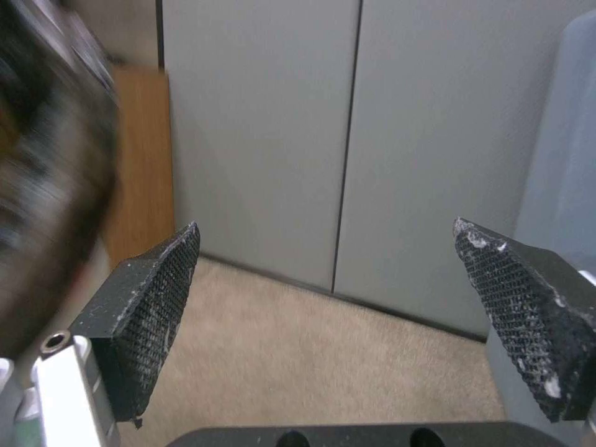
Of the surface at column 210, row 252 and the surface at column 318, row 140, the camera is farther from the surface at column 210, row 252.
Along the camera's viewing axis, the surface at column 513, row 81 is 61 centimetres out.
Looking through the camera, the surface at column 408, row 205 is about 77 centimetres away.
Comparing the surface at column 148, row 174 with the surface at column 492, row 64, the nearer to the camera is the surface at column 492, row 64.
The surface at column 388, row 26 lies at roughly 66 centimetres from the camera.
